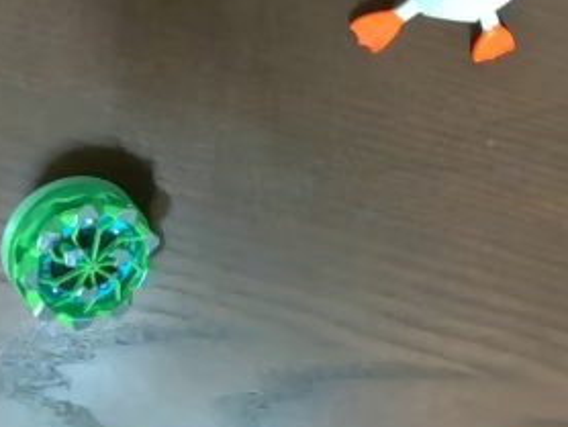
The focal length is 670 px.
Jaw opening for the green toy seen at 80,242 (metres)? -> 0.048 m
